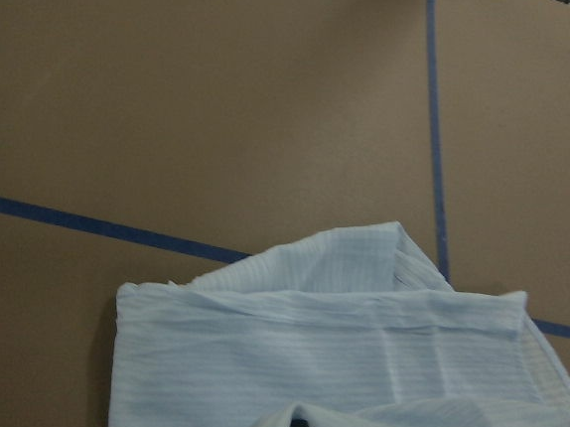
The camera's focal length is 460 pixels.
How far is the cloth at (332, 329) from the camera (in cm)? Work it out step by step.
Physical size ~ 12.3 cm
Edges: (325, 232), (339, 413)
Apparent size = sqrt((339 - 325)**2 + (413 - 232)**2) = 182 px
Distance = focal length * physical size / apparent size = 460 * 12.3 / 182 = 31.1 cm
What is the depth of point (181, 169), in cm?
34.0
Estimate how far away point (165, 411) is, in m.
0.273
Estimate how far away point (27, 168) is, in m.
0.312
